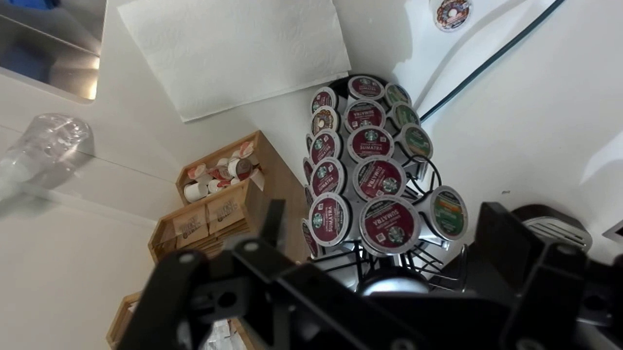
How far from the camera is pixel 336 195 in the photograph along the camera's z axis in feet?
1.077

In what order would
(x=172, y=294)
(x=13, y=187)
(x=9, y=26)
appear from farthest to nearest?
(x=9, y=26) > (x=13, y=187) > (x=172, y=294)

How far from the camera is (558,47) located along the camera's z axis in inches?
20.58

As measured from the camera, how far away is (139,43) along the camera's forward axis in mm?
514

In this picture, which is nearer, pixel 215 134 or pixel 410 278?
pixel 410 278

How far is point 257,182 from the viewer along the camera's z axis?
1.871ft

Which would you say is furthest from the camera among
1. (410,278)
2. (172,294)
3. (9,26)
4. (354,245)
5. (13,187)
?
(9,26)

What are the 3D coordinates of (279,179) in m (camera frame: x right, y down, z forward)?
(-0.058, 0.005, 0.603)

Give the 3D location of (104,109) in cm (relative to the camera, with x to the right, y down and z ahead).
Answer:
(-33.8, -10.9, 57.9)

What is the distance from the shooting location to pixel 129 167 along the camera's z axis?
0.654 meters

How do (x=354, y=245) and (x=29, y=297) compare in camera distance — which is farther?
(x=29, y=297)

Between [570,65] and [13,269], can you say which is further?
[570,65]

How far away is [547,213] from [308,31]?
58.3cm

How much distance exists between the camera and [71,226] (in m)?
0.555

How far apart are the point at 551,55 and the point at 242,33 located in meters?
0.454

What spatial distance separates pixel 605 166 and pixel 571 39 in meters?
0.288

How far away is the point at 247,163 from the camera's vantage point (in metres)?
0.585

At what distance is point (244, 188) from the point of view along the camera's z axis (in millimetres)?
485

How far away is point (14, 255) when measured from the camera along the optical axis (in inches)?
19.54

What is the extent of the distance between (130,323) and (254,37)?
1.599 feet

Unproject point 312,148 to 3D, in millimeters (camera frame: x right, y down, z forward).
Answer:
(-1, -34, 438)

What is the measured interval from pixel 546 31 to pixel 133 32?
0.586m

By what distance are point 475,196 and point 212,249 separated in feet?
1.678
